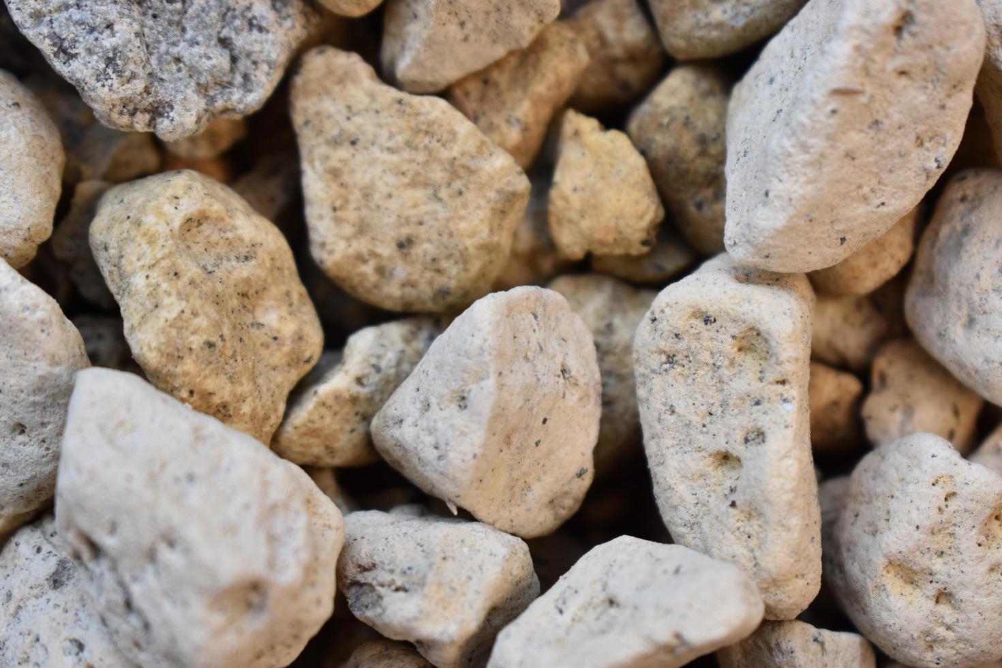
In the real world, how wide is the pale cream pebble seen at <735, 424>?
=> around 0.5 inches
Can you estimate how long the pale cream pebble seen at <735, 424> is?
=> around 1.0 inches
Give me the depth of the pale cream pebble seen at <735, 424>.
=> around 3.2 inches
